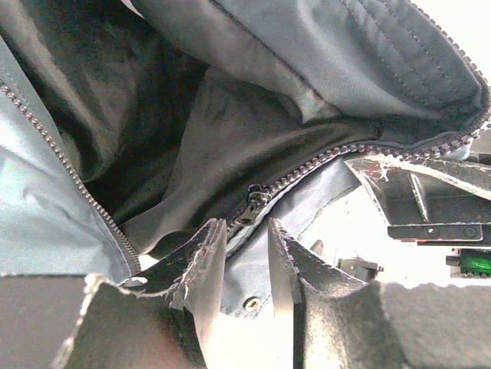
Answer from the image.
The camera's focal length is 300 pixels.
Operator: Measure how far the zipper slider is from the gripper's fingertips.
Robot: approx. 18 mm
Operator: side-to-side offset of the grey fabric at <54, 234> from fingertips
Robot: 126 mm to the left
Operator: Which way must you shift to be aligned with the dark zipper at <128, 250>: left or right?
Robot: left
